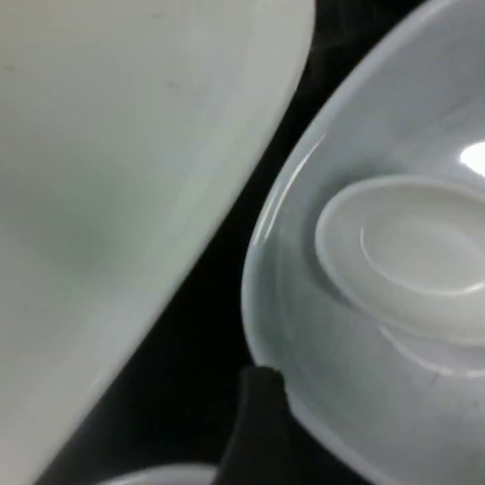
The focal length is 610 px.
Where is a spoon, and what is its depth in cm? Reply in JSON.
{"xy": [431, 256], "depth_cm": 16.3}
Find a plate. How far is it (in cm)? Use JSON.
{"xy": [464, 108], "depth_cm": 15.0}
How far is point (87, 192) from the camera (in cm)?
16.1
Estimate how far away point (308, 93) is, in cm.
15.2
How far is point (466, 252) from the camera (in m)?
0.162
